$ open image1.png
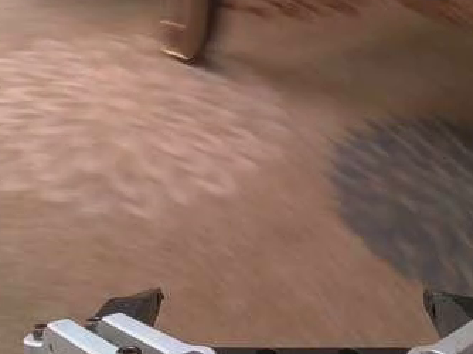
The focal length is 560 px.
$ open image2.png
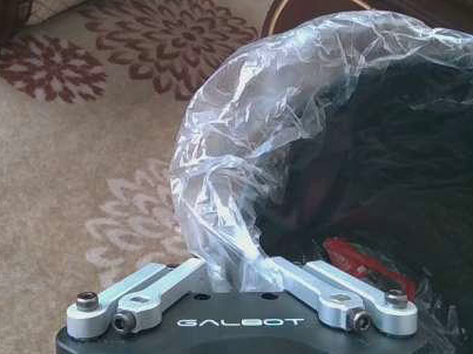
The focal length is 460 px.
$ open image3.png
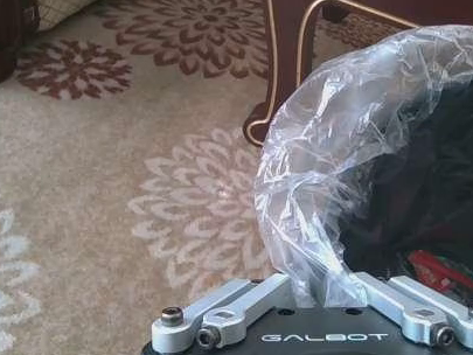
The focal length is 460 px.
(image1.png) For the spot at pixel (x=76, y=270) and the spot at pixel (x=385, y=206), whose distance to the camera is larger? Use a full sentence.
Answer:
Checking the spot at pixel (x=76, y=270) against the spot at pixel (x=385, y=206), the farther from the camera turns out to be the spot at pixel (x=385, y=206).
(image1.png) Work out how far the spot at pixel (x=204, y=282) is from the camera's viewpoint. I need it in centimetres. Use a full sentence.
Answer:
The camera is separated from the spot at pixel (x=204, y=282) by 55.5 centimeters.
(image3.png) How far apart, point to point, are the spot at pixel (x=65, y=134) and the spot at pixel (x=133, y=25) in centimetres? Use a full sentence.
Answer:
The spot at pixel (x=65, y=134) and the spot at pixel (x=133, y=25) are 42.5 centimeters apart.
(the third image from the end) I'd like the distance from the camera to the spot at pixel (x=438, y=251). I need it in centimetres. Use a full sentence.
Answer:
The range from the camera to the spot at pixel (x=438, y=251) is 61.5 centimeters.
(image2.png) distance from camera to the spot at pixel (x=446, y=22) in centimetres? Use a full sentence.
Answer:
The distance from the camera to the spot at pixel (x=446, y=22) is 58.1 centimeters.
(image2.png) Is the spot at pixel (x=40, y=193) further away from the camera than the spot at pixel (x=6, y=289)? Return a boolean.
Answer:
True
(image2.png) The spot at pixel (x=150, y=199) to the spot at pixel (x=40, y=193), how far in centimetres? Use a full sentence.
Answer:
The distance from the spot at pixel (x=150, y=199) to the spot at pixel (x=40, y=193) is 17.6 centimeters.
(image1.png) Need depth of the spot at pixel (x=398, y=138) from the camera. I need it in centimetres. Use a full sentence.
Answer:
The spot at pixel (x=398, y=138) sits 79.5 centimeters from the camera.
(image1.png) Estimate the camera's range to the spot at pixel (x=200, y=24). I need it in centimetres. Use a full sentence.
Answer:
Measured from the camera, the spot at pixel (x=200, y=24) is 85.4 centimeters away.
